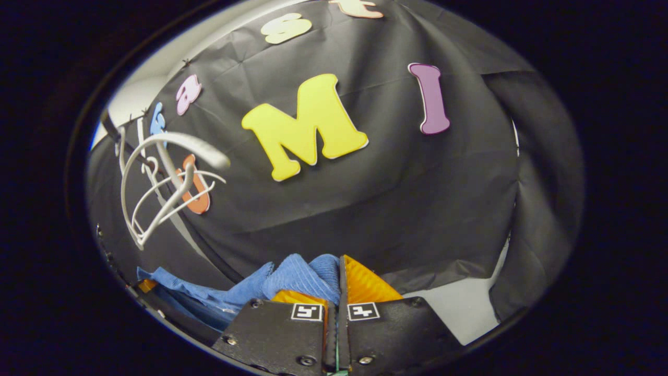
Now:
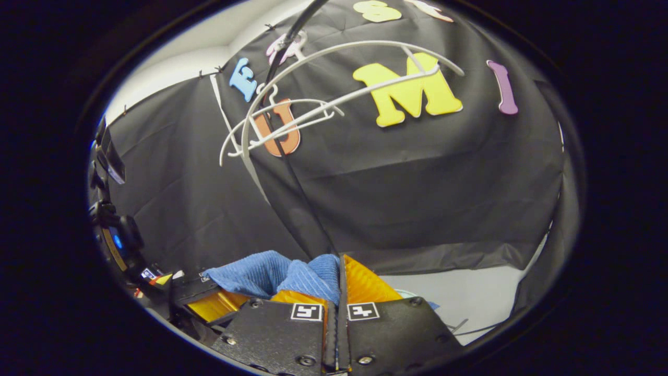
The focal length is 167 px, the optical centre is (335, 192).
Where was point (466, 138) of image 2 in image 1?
[379, 177]
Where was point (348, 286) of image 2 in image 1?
on the gripper
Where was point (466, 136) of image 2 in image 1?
[379, 175]
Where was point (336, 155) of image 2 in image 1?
[244, 212]
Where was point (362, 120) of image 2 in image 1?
[259, 175]
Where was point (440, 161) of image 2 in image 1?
[351, 208]
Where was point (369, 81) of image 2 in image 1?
[257, 128]
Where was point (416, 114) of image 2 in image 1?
[312, 161]
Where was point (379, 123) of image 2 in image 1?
[275, 177]
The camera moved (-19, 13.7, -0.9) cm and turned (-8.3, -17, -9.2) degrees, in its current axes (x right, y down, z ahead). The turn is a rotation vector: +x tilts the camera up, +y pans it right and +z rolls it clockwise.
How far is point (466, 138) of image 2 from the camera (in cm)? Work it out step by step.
Same point in image 1: (379, 177)
Lens distortion: too large to triangulate
Depth by eye: about 44.1 cm
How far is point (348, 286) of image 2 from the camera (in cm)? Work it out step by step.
Same point in image 1: it moves with the camera, so can't triangulate
Depth by eye: about 8.8 cm
